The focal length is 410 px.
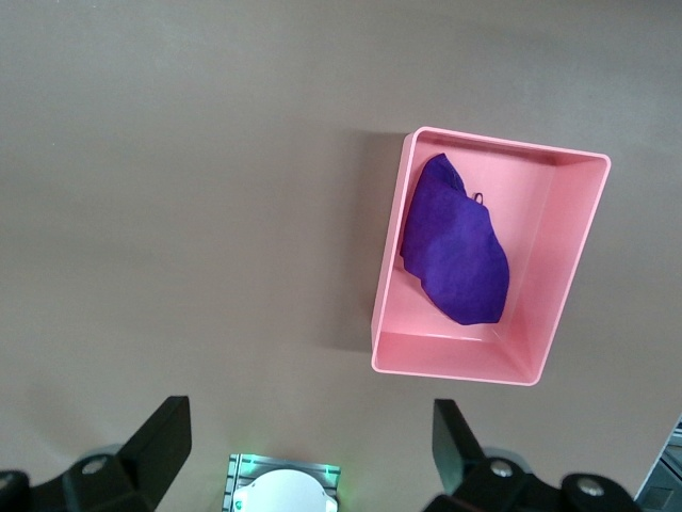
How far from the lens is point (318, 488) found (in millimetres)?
723

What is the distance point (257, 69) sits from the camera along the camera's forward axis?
52.3 cm

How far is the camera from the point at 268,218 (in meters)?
0.584

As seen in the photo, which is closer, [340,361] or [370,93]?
[370,93]

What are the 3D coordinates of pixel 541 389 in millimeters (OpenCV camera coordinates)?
(338, 226, 700)

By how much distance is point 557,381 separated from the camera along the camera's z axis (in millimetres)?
696

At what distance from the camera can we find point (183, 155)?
55.2cm

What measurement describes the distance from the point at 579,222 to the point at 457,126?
0.656ft

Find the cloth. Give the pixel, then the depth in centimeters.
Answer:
(458, 256), 58.3 centimeters

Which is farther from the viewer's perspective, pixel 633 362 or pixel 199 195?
pixel 633 362

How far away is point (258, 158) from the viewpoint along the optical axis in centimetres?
55.7

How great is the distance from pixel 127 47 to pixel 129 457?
549mm

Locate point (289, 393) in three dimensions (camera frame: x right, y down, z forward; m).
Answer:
(-0.090, 0.223, 0.679)

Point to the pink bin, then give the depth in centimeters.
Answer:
(564, 268), 53.7 centimeters

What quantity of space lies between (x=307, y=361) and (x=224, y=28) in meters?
0.484

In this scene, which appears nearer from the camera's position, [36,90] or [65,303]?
[36,90]

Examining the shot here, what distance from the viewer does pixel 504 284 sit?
2.032ft

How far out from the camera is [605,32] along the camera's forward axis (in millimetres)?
528

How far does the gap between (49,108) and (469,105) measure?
1.799ft
